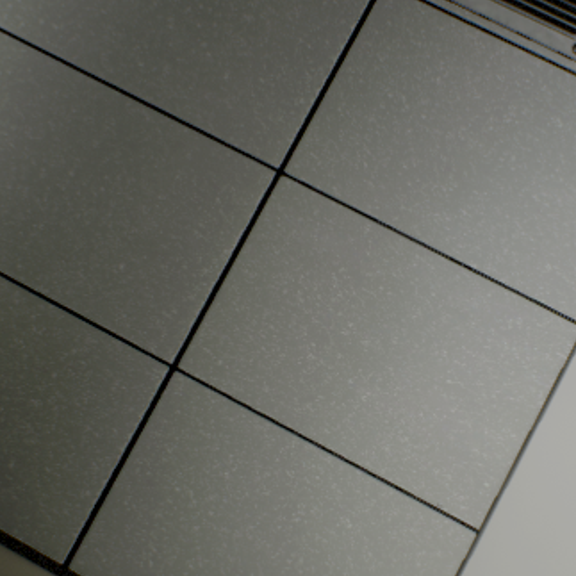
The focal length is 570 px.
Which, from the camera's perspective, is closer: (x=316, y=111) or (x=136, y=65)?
(x=316, y=111)

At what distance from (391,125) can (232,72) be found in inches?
14.8

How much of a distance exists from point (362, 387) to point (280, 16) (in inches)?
33.5

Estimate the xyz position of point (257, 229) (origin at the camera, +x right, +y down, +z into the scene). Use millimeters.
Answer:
(-58, -123, 1295)

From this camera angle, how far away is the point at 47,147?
141cm

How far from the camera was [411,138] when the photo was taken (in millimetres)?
1274

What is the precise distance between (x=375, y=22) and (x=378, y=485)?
102 centimetres

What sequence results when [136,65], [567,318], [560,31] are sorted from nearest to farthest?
[567,318]
[560,31]
[136,65]

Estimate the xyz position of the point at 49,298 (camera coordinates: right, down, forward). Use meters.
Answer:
(-0.52, 0.03, 1.35)

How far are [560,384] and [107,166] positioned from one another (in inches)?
43.1

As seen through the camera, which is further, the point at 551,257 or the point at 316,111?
the point at 316,111

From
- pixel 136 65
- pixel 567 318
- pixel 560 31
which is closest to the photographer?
pixel 567 318

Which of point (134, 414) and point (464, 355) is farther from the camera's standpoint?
point (134, 414)

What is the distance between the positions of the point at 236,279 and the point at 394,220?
37 centimetres

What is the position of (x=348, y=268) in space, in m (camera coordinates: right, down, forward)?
(0.14, -0.04, 1.25)

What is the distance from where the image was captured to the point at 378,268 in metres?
1.23

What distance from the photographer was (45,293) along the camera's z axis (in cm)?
135

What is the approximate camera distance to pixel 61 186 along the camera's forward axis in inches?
54.7

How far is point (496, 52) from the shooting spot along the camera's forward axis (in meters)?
1.28

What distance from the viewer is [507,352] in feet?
3.79

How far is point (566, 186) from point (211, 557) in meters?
1.10

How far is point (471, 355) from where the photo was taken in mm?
1167

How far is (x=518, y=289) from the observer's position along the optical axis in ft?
3.86
